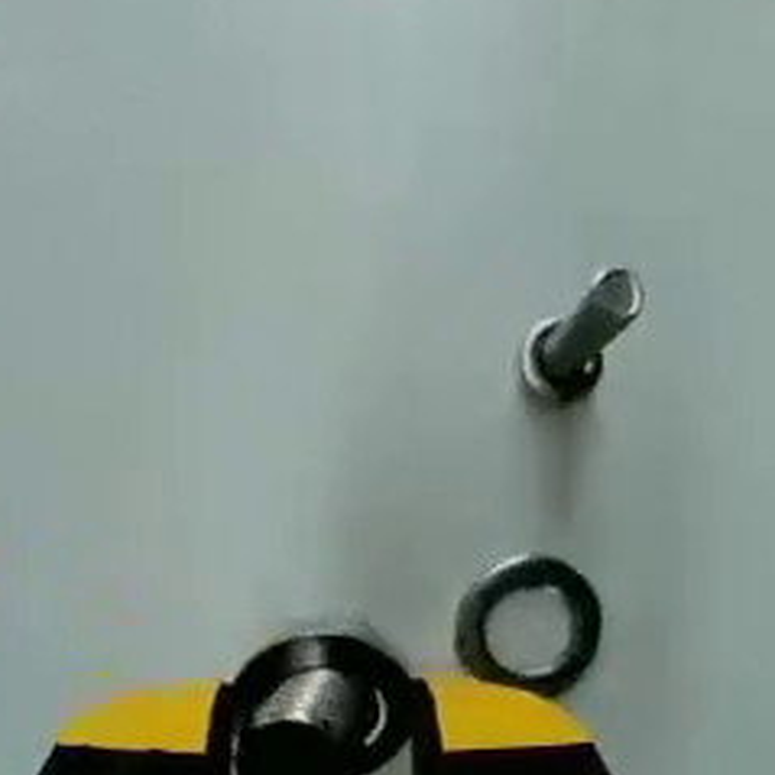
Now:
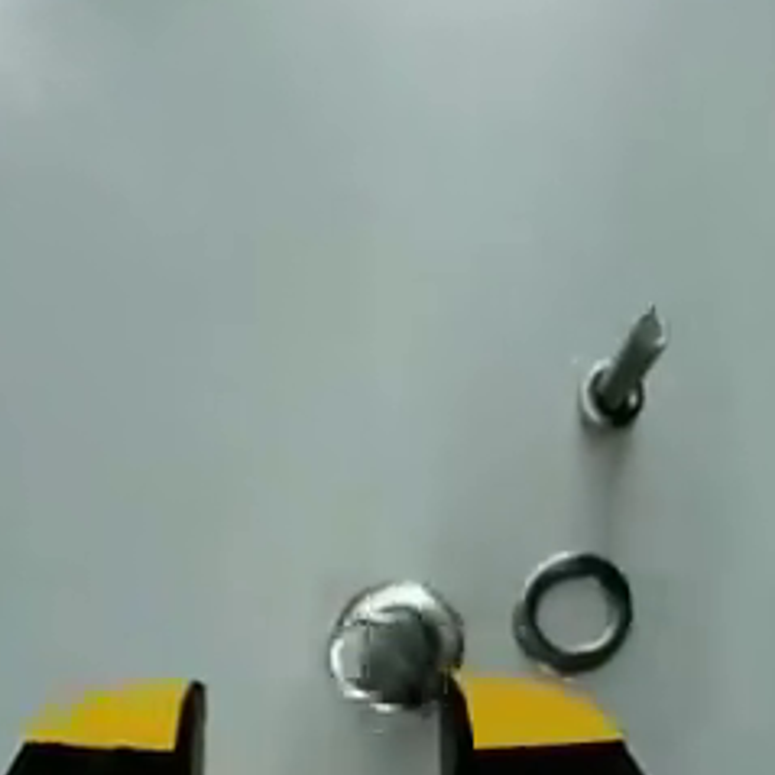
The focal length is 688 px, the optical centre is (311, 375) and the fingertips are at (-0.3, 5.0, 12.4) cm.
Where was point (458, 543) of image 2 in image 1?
[393, 548]
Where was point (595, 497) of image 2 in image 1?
[545, 480]
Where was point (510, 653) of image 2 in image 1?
[459, 672]
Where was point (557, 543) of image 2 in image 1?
[505, 539]
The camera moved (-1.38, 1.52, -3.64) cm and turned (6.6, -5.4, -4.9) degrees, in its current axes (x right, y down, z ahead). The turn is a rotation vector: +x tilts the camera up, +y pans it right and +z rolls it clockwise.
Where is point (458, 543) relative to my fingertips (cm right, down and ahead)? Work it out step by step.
Match in image 1: (393, 548)
Lens distortion: small
Corrected for the turn = (393, 548) rotated by (-6.6, 5.4, 4.9) degrees = (445, 648)
Disparity in y = 648 - 543 = 105 px
Pixels from centre = 648 - 375 = 273 px
Depth = (focal length * move down - pixels from centre * move ahead) / disparity = (688 * 1.52 - 273 * (-3.64)) / 105 = (1045.76 - (-993.72)) / 105 = 2039.48 / 105 = 19.4 cm
Right of the camera ≈ 4.3 cm
Down from the camera ≈ 4.9 cm
From the fingertips = (right, down, depth) - fingertips = (4.3, 4.9, 19.4) - (-0.3, 5.0, 12.4) = (4.6, -0.1, 7.0) cm
Between the fingers? no
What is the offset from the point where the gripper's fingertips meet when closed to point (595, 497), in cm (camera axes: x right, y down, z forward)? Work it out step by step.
Match in image 1: (545, 480)
Lens distortion: noticeable, but triangulation still works here
Corrected for the turn = (545, 480) rotated by (-6.6, 5.4, 4.9) degrees = (613, 593)
Disparity in y = 593 - 497 = 96 px
Pixels from centre = 593 - 375 = 218 px
Depth = (focal length * move down - pixels from centre * move ahead) / disparity = (688 * 1.52 - 218 * (-3.64)) / 96 = (1045.76 - (-793.52)) / 96 = 1839.28 / 96 = 19.2 cm
Right of the camera ≈ 8.5 cm
Down from the camera ≈ 3.7 cm
From the fingertips = (right, down, depth) - fingertips = (8.5, 3.7, 19.2) - (-0.3, 5.0, 12.4) = (8.8, -1.3, 6.8) cm
Between the fingers? no
